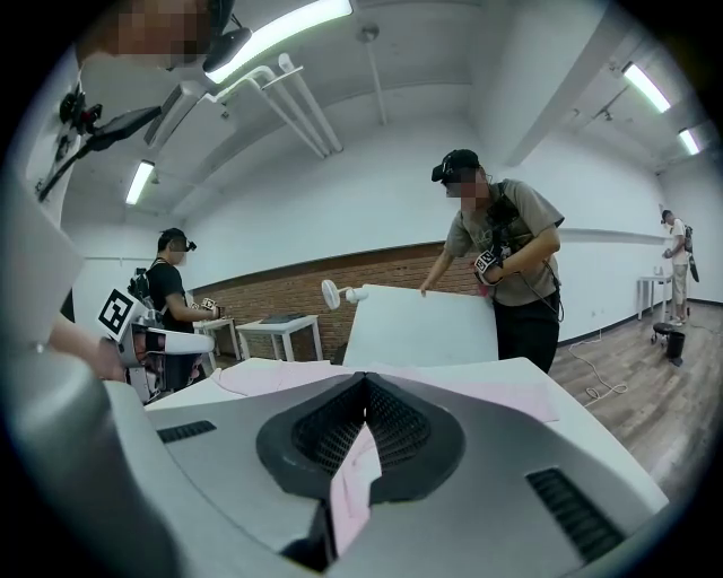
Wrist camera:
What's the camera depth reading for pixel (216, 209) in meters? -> Along the camera's viewing axis, pixel (216, 209) is 2.31 meters out.
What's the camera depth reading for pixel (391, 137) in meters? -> Along the camera's viewing axis, pixel (391, 137) is 1.61 meters out.
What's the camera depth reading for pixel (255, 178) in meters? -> Along the camera's viewing axis, pixel (255, 178) is 2.05 meters out.
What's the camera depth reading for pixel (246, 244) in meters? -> Along the camera's viewing axis, pixel (246, 244) is 2.17 meters out.
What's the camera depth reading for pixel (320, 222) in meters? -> Along the camera's viewing axis, pixel (320, 222) is 1.88 meters out.
